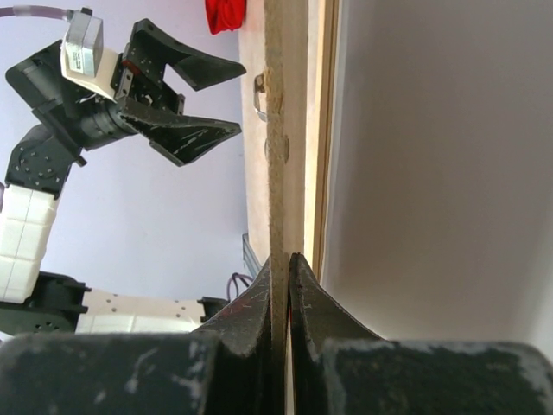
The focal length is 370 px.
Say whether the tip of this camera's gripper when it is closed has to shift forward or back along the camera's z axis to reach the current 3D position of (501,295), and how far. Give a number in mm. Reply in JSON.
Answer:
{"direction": "forward", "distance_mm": 49}

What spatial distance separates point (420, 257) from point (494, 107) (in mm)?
118

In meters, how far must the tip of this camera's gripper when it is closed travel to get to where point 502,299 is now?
0.133

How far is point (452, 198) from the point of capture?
0.746 feet

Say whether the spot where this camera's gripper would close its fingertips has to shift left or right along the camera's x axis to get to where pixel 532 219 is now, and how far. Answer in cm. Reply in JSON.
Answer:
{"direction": "right", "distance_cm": 12.1}

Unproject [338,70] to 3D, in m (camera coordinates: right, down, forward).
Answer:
(0.060, -0.133, 0.360)

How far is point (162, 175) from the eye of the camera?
878mm

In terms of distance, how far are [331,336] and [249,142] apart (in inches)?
29.18

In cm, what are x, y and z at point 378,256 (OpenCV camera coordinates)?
(9.0, 4.3, 32.4)

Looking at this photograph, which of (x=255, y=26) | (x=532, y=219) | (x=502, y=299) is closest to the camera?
(x=532, y=219)

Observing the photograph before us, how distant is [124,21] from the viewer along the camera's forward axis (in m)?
0.761

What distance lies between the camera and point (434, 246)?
9.82 inches

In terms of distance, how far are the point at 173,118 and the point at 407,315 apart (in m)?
0.293

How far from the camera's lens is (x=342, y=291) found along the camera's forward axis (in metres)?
0.411

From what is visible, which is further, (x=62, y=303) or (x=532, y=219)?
(x=62, y=303)

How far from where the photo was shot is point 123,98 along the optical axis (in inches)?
14.54

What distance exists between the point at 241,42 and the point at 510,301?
2.343 ft

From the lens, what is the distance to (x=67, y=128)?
45.1cm

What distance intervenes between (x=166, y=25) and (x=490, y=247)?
2.562 ft

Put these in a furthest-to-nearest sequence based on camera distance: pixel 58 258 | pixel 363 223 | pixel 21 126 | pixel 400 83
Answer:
pixel 58 258 → pixel 21 126 → pixel 363 223 → pixel 400 83

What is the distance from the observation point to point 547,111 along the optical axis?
162mm

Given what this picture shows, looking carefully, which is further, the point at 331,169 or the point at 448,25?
the point at 331,169

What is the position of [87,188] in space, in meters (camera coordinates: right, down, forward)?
(-0.416, -0.041, 0.847)

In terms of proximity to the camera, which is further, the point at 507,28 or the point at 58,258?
the point at 58,258

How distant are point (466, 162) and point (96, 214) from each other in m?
0.841

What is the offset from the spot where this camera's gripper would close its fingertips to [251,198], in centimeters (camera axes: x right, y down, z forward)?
(-6.1, -4.2, 70.0)

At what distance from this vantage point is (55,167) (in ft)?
1.515
